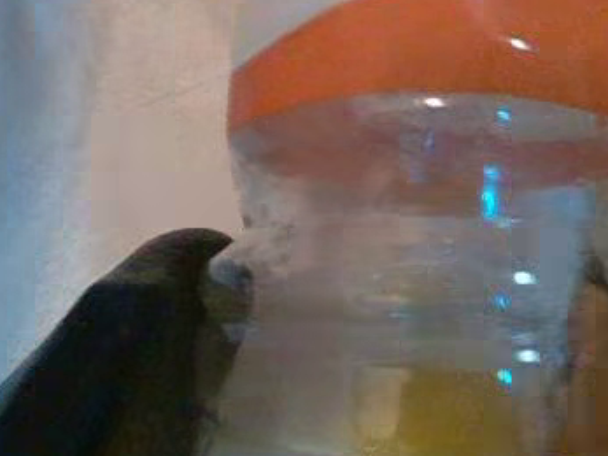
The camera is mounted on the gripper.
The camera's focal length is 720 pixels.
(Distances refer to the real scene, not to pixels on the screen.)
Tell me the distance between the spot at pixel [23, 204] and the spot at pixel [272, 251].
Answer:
Approx. 0.054 m
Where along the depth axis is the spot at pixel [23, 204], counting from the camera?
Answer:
Approx. 0.118 m
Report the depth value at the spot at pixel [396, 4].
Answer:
Approx. 0.071 m
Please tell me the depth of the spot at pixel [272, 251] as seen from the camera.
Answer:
Approx. 0.082 m
